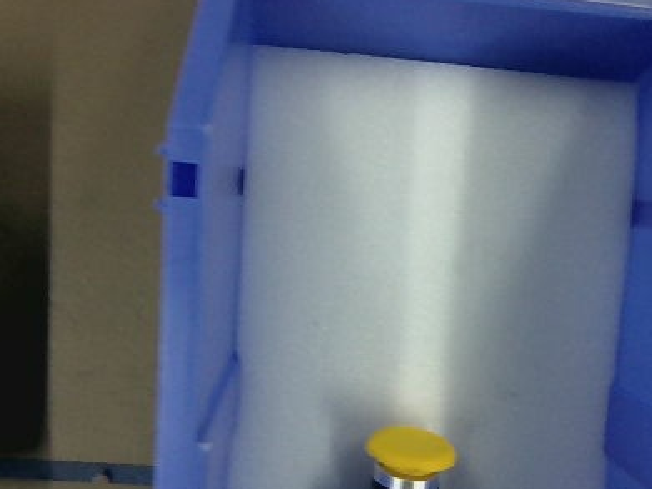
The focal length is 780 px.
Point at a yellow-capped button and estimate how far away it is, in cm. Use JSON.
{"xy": [412, 453], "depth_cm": 32.6}
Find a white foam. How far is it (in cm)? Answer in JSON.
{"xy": [437, 211], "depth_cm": 34.5}
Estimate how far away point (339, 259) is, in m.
0.342
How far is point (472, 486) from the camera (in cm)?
35.7
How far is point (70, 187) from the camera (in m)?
0.361
